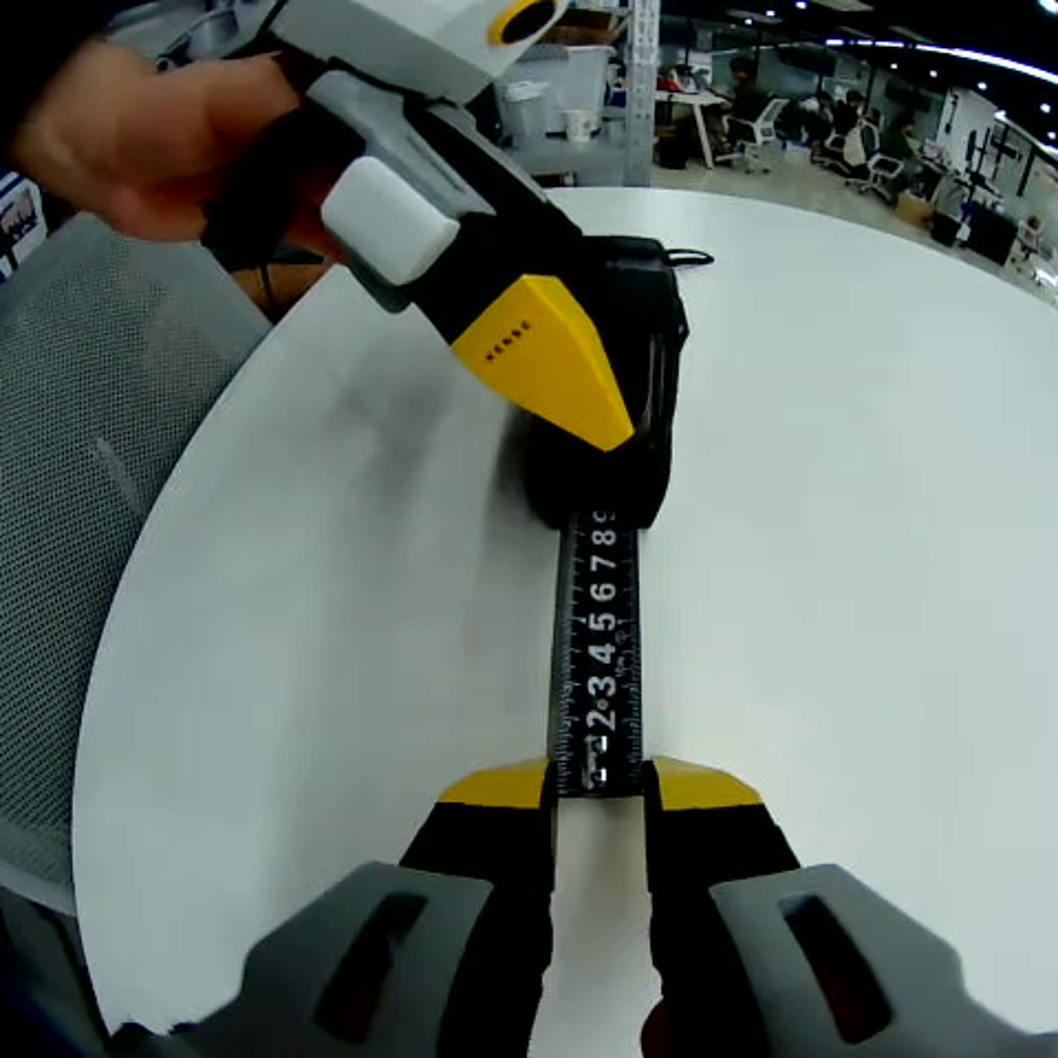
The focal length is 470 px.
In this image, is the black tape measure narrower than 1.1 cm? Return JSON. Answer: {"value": false}
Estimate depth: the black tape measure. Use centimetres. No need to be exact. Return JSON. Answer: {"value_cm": 12}
